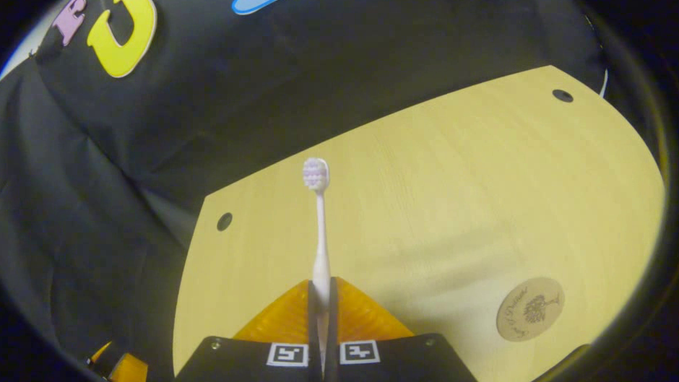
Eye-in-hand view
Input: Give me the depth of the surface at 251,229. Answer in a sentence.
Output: The surface at 251,229 appears at a camera distance of 0.508 meters.
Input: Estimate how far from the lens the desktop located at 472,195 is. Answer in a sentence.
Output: The distance from the camera to the desktop located at 472,195 comes out to 0.315 meters.
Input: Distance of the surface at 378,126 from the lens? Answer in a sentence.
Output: The range from the camera to the surface at 378,126 is 0.533 meters.
